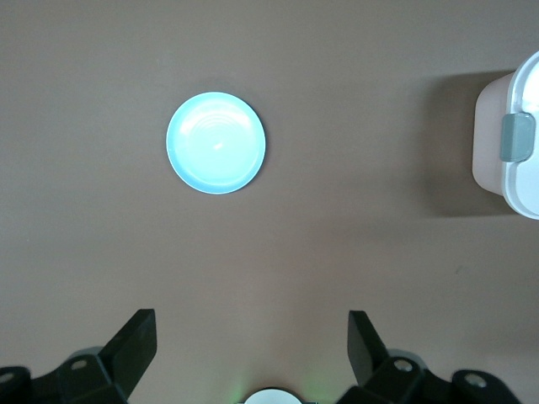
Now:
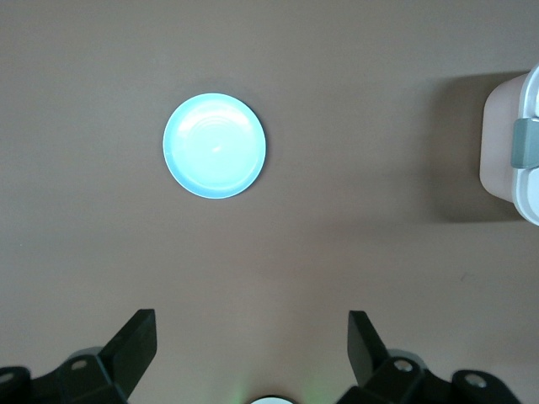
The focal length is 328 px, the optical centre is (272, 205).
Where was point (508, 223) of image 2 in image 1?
[499, 216]
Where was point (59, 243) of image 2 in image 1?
[65, 238]
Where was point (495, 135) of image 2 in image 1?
[486, 131]
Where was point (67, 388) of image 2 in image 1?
on the gripper
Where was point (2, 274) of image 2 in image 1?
[9, 269]
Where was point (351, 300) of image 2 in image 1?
[350, 296]
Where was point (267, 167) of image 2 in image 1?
[267, 163]
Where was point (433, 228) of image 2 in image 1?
[428, 222]
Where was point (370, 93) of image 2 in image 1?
[365, 91]
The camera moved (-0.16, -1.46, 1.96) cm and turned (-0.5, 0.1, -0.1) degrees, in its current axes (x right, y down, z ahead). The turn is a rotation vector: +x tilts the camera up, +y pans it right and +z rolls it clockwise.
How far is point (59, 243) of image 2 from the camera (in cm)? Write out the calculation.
Same point in image 1: (65, 238)
Lens distortion: small
Corrected for the turn = (65, 238) rotated by (0.5, -0.1, 0.1) degrees = (64, 235)
Disparity in y = 235 − 243 = -8 px, too small to triangulate
Depth by eye ≈ 65.1 cm
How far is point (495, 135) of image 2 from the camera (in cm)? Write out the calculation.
Same point in image 1: (486, 131)
Lens distortion: small
Corrected for the turn = (486, 131) rotated by (0.5, -0.1, 0.1) degrees = (486, 128)
Disparity in x = 486 − 495 = -9 px, too small to triangulate
Depth by eye ≈ 50.4 cm
